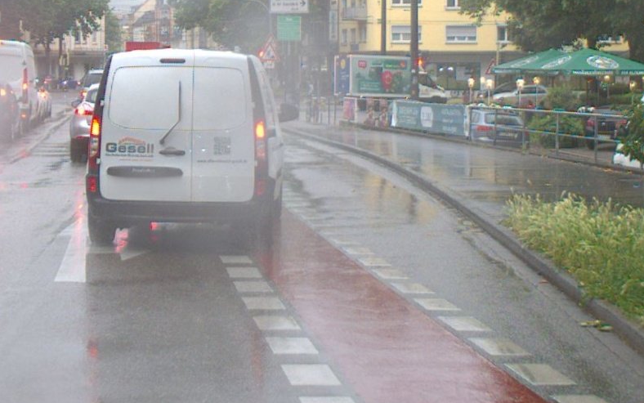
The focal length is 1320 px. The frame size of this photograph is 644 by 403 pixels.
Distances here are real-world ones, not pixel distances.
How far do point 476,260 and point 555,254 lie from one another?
2.45ft

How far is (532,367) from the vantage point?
7.51 m

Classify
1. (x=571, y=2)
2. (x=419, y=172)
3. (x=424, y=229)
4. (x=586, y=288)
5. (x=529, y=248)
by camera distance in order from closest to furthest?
(x=586, y=288) < (x=529, y=248) < (x=424, y=229) < (x=419, y=172) < (x=571, y=2)

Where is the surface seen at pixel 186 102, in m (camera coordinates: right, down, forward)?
(-1.18, -0.82, 11.48)

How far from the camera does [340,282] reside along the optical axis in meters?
11.6

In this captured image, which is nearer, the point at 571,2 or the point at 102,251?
the point at 102,251

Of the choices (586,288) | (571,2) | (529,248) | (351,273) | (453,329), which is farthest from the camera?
(571,2)

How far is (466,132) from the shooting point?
3179cm

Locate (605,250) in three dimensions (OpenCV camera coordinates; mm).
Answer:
(2120, 341, 10099)

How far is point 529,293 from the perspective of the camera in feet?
33.0

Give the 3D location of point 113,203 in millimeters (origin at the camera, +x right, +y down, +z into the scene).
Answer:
(-1824, 21, 11494)

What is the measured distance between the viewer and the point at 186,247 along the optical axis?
1159 centimetres

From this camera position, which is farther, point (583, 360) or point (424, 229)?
point (424, 229)

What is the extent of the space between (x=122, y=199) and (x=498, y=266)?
3.31 meters

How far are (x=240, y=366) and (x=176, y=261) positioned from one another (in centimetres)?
102

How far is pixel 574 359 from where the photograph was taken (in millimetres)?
7598

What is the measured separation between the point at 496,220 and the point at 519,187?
0.92 metres

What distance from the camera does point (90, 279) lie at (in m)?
10.4

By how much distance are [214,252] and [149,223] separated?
0.62 meters

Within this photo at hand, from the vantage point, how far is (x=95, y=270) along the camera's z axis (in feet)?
37.6

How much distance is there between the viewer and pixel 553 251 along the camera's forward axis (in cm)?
1046

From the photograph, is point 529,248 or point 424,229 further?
point 424,229

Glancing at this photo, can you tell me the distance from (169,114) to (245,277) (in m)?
1.59
